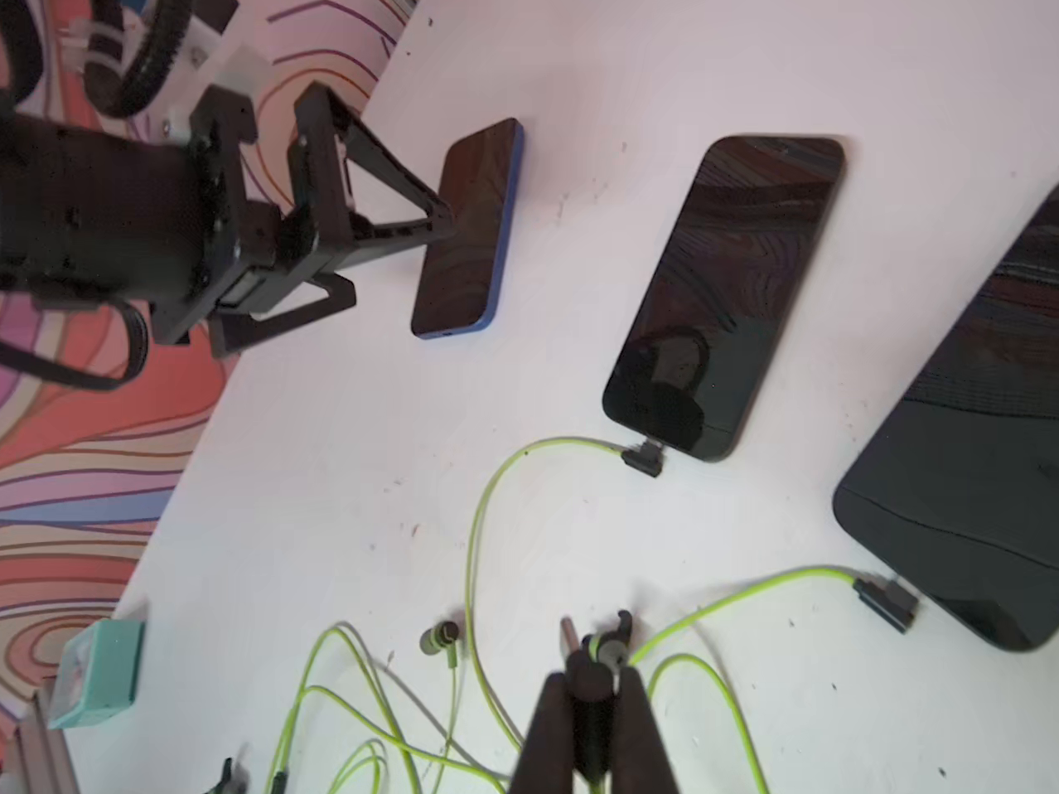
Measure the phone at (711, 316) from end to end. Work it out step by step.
Actual size ≈ 14.9 cm
Edge pixels: (659, 440), (787, 136)
Apparent size = √((787 − 659)² + (440 − 136)²) = 330 px
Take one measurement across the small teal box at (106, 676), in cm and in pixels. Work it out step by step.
Actual size ≈ 6.1 cm
Edge pixels: (58, 670), (135, 680)
Apparent size = √((135 − 58)² + (680 − 670)²) = 78 px
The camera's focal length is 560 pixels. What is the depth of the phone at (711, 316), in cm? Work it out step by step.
Depth = focal length × actual size / apparent size = 560 × 14.9 / 330 = 25.3 cm
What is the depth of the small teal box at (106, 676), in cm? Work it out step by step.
Depth = focal length × actual size / apparent size = 560 × 6.1 / 78 = 43.8 cm
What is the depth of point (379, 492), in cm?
35.0
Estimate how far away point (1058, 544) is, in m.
0.171
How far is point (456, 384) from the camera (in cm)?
34.5
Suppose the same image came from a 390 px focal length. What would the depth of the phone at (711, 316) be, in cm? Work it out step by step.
Depth = focal length × actual size / apparent size = 390 × 14.9 / 330 = 17.6 cm
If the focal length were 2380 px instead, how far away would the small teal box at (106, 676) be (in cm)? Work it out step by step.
Depth = focal length × actual size / apparent size = 2380 × 6.1 / 78 = 186.1 cm
